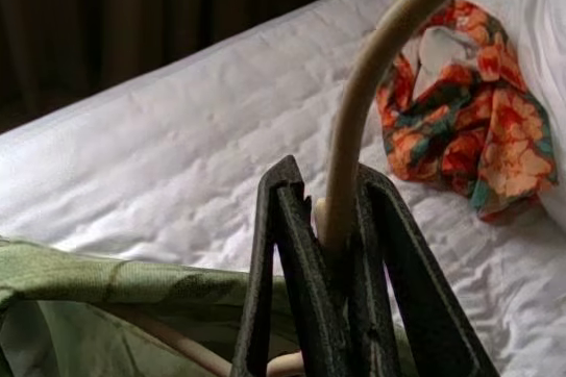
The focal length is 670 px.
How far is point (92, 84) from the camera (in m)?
1.99
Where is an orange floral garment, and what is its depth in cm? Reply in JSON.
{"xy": [468, 141], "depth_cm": 95.8}
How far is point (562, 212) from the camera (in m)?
0.95
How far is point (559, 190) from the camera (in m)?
0.94
